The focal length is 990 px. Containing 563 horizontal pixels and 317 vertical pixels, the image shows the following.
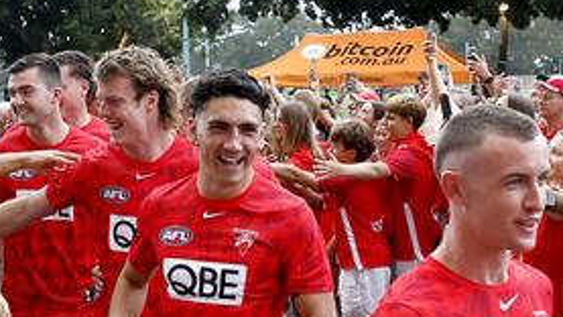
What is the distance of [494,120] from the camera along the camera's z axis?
8.17 feet

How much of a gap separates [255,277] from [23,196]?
61.0 inches

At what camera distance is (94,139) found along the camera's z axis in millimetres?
4945

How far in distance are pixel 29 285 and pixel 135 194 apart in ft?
2.79

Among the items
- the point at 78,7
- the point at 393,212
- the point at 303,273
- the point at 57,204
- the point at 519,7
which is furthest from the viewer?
the point at 78,7

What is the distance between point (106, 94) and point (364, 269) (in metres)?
3.67

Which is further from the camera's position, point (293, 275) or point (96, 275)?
point (96, 275)

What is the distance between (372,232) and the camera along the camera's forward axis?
737 cm

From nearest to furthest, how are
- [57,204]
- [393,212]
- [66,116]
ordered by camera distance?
[57,204] → [66,116] → [393,212]

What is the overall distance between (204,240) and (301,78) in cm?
1785

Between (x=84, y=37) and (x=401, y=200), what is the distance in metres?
28.6

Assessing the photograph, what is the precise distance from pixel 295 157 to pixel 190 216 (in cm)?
404

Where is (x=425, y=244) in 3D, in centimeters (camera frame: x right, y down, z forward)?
(106, 64, 728)

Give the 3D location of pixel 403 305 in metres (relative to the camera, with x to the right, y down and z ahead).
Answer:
(0.28, 0.34, 2.26)

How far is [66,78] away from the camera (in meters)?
5.08

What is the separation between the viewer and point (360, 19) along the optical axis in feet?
94.6

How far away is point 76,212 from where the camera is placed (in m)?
4.70

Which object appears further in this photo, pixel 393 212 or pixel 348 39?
pixel 348 39

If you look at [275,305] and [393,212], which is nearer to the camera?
[275,305]

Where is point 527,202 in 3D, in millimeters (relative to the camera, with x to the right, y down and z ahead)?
(594, 107, 2415)

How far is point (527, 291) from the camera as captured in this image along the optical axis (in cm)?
250

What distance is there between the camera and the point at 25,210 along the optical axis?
418 centimetres

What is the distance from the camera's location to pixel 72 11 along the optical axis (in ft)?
113
